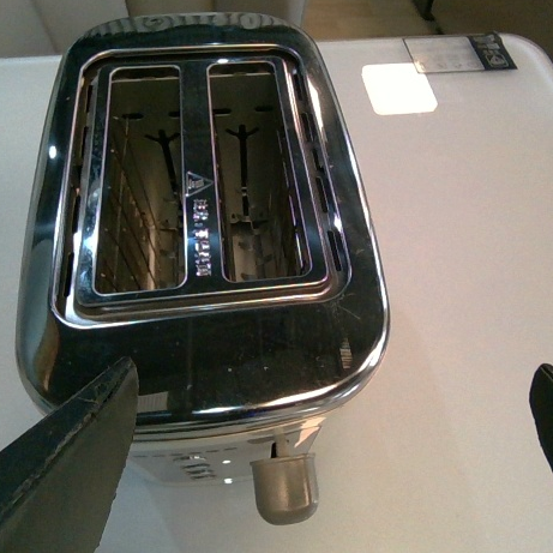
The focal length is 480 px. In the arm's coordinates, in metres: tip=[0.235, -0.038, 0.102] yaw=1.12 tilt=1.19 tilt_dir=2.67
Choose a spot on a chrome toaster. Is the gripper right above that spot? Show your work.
Chrome toaster: at (198, 216)
Going straight down, the gripper lands at: (291, 518)
Gap right in the image: about -0.047 m
Gap up in the image: about 0.104 m
Image right, in the arm's axes = (cos(yaw), sin(yaw)) = (cos(1.12), sin(1.12)) = (0.436, 0.900)
Image up, in the arm's axes = (-sin(yaw), cos(yaw)) = (-0.900, 0.436)
Move = gap right * image right + gap up * image up = -0.047 * (0.436, 0.900) + 0.104 * (-0.900, 0.436) = (-0.114, 0.003) m
New position = tip + move = (0.235, -0.038) + (-0.114, 0.003) = (0.121, -0.035) m
Distance to move = sqrt((-0.114)^2 + 0.003^2) = 0.114 m
Lined up (within 0.02 m)? 0.114 >= 0.02, so no
